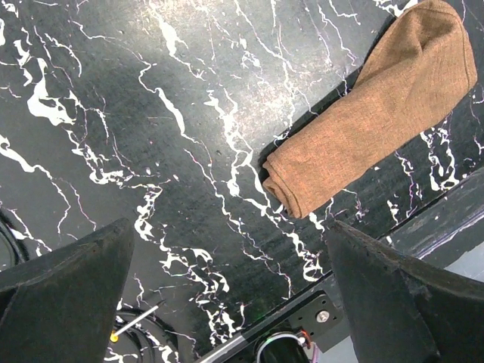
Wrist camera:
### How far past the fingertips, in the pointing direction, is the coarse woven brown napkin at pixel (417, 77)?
21.1 centimetres

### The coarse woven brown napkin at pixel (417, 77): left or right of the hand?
right

